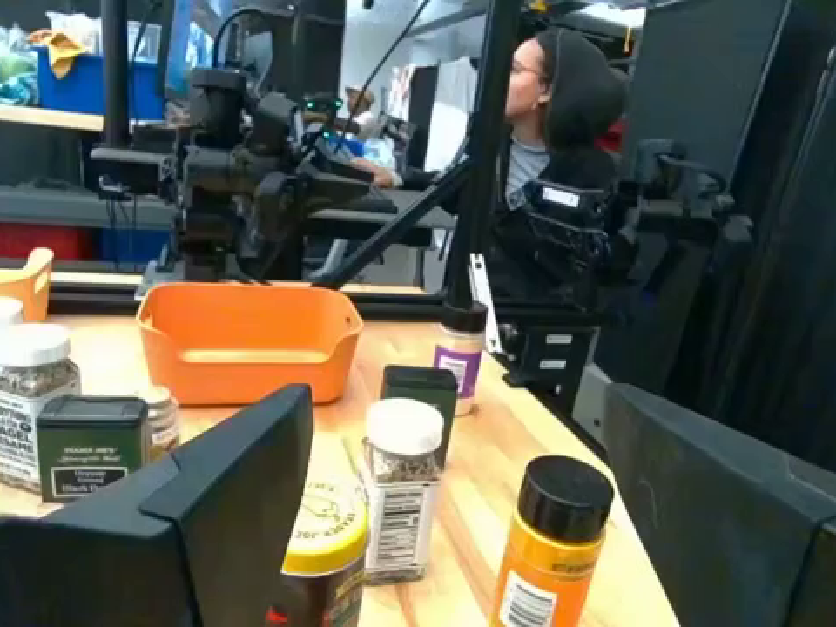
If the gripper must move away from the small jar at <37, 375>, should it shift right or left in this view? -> right
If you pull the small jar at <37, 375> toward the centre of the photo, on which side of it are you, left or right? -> right
